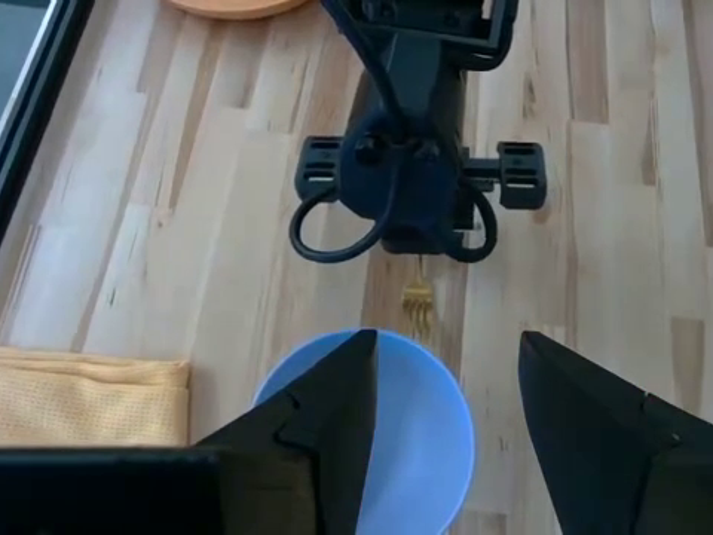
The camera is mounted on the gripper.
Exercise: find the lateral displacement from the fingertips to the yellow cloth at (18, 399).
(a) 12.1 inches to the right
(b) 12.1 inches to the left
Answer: (b)
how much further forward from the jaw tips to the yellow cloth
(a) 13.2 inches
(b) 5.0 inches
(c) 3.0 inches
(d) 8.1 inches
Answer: (d)
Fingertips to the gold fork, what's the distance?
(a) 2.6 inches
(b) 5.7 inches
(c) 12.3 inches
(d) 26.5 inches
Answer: (c)
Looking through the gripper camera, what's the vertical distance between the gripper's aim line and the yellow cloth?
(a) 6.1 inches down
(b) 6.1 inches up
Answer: (a)
